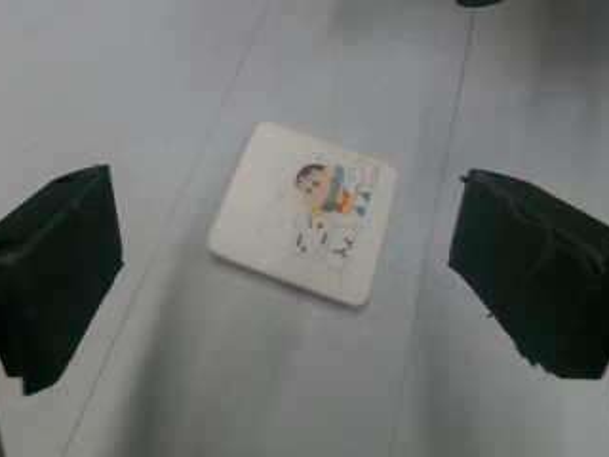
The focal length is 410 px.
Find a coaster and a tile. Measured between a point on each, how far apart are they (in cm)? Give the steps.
Coaster: at (299, 227), depth ≈ 15.0 cm
Tile: at (252, 370), depth ≈ 13.2 cm
Offset across the image ≈ 4.9 cm
Depth offset = 15.0 - 13.2 = 1.8 cm
Straight-line distance = sqrt(offset across the image^2 + depth offset^2) = sqrt(4.9^2 + 1.8^2) = 5.2 cm
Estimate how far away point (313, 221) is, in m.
0.152
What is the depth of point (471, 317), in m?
0.145
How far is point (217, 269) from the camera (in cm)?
14.3
